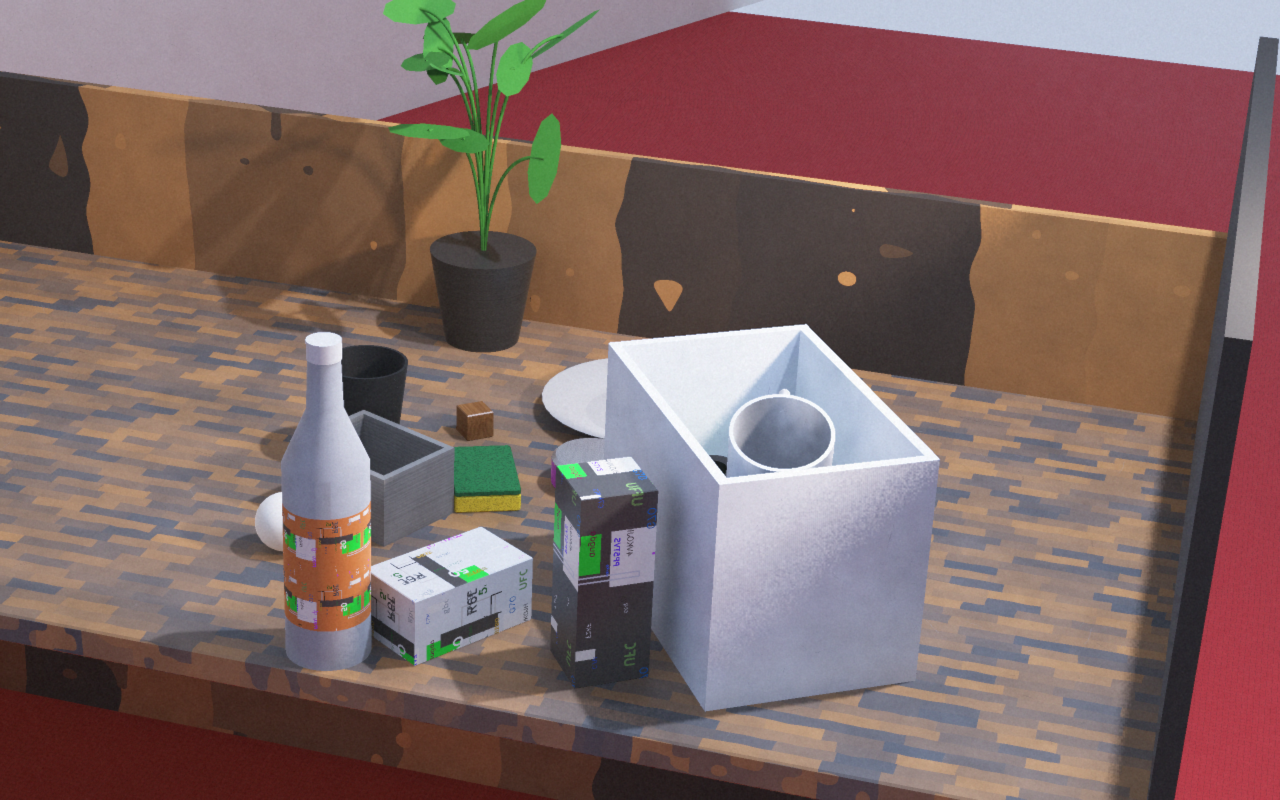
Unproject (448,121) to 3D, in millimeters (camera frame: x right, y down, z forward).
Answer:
(-471, -686, 5595)

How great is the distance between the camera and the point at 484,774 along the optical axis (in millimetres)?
3023

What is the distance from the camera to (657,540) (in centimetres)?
204.5

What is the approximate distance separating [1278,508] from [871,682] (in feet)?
6.772

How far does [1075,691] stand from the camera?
202.1 cm

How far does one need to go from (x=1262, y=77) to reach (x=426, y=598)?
0.977 metres

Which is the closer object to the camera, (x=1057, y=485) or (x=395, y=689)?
(x=395, y=689)

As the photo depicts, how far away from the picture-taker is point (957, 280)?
2.566m

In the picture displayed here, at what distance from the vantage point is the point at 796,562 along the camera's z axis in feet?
6.331

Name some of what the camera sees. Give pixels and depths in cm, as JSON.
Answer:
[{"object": "bottle", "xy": [326, 523], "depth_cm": 193.6}]

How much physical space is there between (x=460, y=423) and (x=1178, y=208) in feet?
10.471

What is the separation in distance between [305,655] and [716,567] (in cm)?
37.8

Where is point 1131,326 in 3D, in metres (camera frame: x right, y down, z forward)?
(0.548, -0.082, 2.532)

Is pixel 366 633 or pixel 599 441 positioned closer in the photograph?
pixel 366 633

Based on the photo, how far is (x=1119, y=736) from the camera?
6.421ft

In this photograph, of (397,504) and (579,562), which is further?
(397,504)

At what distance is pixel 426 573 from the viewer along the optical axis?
202.9cm

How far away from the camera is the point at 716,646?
1940 millimetres
